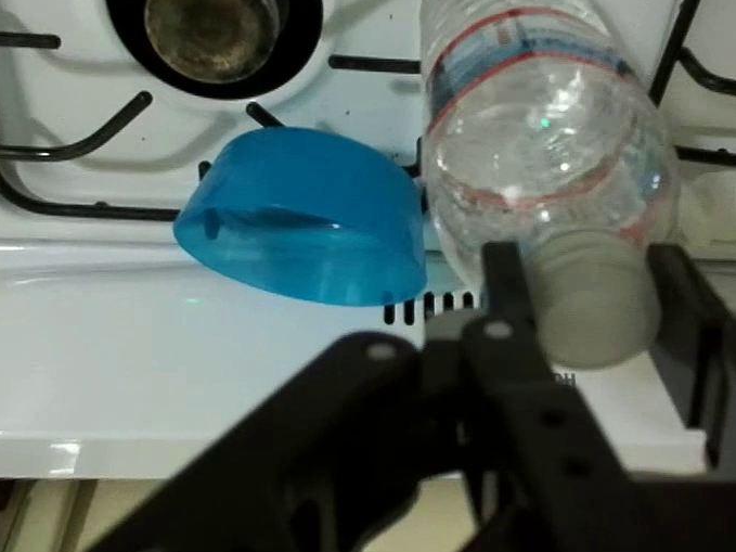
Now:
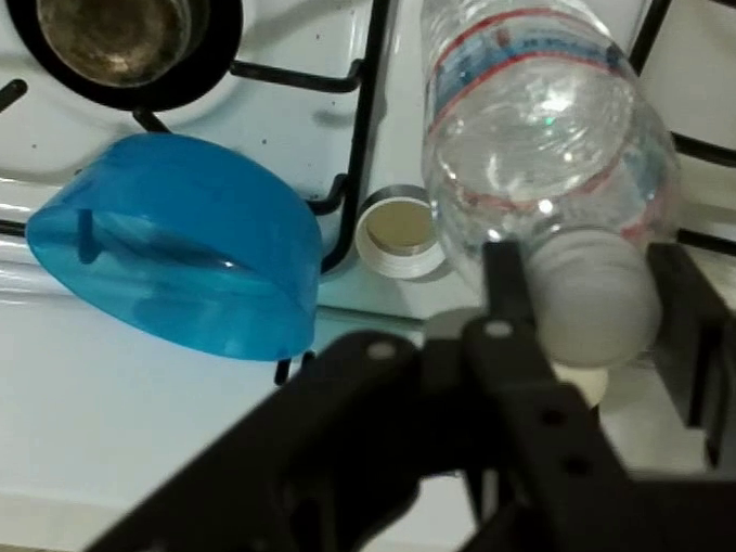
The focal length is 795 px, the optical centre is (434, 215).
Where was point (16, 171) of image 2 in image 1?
[131, 163]
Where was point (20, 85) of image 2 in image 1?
[146, 96]
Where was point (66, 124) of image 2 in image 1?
[172, 117]
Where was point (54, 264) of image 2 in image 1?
[186, 243]
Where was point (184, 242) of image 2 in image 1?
[290, 211]
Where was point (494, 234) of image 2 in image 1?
moved
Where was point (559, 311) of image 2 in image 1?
moved
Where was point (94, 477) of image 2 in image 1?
hidden
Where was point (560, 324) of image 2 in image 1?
moved
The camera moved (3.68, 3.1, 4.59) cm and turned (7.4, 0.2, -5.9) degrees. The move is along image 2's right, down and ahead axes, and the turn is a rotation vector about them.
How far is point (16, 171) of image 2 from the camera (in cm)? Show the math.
Match in image 1: (131, 163)
Lens distortion: small
Without the rotation = (131, 163) rotated by (-7.4, -0.2, 5.9) degrees = (130, 235)
Shift in x = 130 - 16 = 114 px
Pixels from centre = 130 - 434 = -304 px
Depth = (focal length * move right - pixels from centre * move ahead) / shift = (795 * 3.68 - (-304) * 4.59) / 114 = (2925.6 - (-1395.36)) / 114 = 4320.96 / 114 = 37.9 cm
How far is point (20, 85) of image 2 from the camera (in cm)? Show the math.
Match in image 1: (146, 96)
Lens distortion: small
Without the rotation = (146, 96) rotated by (-7.4, -0.2, 5.9) degrees = (155, 171)
Shift in x = 155 - 20 = 135 px
Pixels from centre = 155 - 434 = -279 px
Depth = (focal length * move right - pixels from centre * move ahead) / shift = (795 * 3.68 - (-279) * 4.59) / 135 = (2925.6 - (-1280.61)) / 135 = 4206.21 / 135 = 31.2 cm
